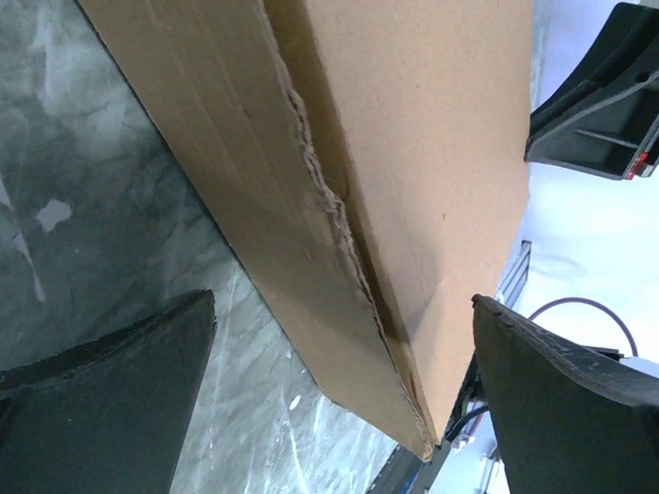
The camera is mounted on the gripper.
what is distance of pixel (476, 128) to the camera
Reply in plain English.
The distance between the lens and pixel (476, 128) is 17.1 cm.
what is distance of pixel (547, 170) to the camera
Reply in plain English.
The distance between the lens and pixel (547, 170) is 63.4 cm.
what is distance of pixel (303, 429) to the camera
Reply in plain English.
The distance between the lens and pixel (303, 429) is 22.7 cm.
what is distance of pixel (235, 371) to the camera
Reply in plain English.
The distance between the lens and pixel (235, 371) is 17.6 cm.
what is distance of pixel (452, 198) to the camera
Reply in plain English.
The distance between the lens and pixel (452, 198) is 15.9 cm.
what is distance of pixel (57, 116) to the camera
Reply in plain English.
The distance between the lens and pixel (57, 116) is 10.8 cm.
